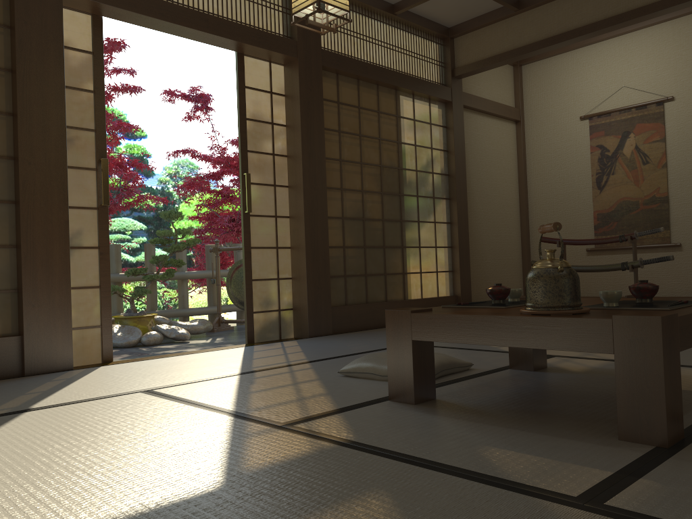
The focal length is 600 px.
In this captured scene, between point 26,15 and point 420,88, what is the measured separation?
3.53 meters

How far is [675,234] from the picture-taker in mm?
5986

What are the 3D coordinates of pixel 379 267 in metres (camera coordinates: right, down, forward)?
(0.30, 0.08, 5.45)

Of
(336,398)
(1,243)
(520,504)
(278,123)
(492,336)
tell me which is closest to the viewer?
(520,504)

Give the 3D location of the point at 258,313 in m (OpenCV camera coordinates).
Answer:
(-0.68, 0.42, 4.64)

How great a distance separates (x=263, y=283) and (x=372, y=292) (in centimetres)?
112

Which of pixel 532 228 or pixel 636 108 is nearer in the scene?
pixel 636 108

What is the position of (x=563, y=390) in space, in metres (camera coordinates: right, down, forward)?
(0.86, 0.52, 2.38)

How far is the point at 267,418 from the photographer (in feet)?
6.88

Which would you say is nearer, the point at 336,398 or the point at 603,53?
the point at 336,398

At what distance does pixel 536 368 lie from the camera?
2.84 meters

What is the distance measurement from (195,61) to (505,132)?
21.2ft

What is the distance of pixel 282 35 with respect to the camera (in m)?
4.79

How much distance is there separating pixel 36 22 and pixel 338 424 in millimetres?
2961

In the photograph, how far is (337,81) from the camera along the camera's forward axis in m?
5.18

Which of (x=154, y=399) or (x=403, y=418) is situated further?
(x=154, y=399)

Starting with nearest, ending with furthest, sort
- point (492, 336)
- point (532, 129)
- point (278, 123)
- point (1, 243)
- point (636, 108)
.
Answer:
point (492, 336)
point (1, 243)
point (278, 123)
point (636, 108)
point (532, 129)

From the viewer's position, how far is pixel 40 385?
117 inches

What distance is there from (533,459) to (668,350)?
1.58 ft

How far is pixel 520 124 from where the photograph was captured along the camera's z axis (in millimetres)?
7125

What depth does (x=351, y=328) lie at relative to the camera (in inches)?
201

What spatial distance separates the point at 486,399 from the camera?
89.0 inches

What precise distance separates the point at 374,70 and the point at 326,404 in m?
3.84
